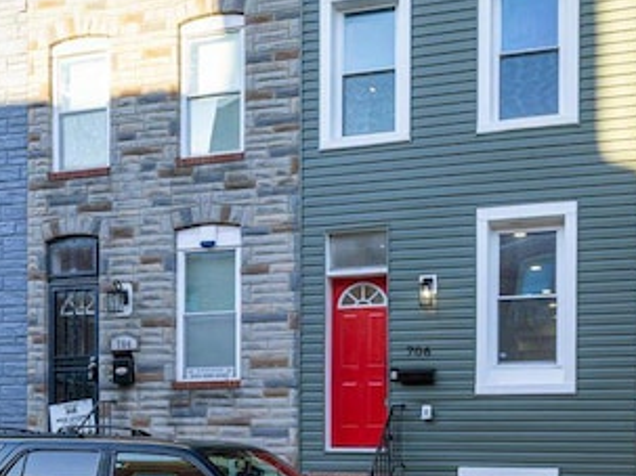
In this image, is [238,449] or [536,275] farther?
[536,275]

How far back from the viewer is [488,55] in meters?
12.3

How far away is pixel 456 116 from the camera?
40.3ft

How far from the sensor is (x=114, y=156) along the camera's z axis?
44.5ft

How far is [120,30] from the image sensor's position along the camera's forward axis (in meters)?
13.6

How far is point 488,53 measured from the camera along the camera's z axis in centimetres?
1226

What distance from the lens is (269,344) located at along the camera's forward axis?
1270 centimetres

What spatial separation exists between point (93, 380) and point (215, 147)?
3.30 meters

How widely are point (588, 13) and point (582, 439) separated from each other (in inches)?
176

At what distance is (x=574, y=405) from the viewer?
11606mm

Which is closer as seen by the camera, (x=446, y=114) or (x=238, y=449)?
(x=238, y=449)

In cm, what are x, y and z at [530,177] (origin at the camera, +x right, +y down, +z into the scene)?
(225, -65, 1199)

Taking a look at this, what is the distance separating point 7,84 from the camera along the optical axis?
14.1m

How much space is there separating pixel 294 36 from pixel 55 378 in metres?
5.23

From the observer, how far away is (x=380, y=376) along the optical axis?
12.5 m

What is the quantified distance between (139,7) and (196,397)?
4937 millimetres

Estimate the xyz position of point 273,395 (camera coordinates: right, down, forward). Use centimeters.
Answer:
(-52, 183, 1263)

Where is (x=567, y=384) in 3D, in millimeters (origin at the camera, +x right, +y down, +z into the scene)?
(2581, 1537, 11660)

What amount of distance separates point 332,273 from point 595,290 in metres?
2.86

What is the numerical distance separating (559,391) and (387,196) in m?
2.82
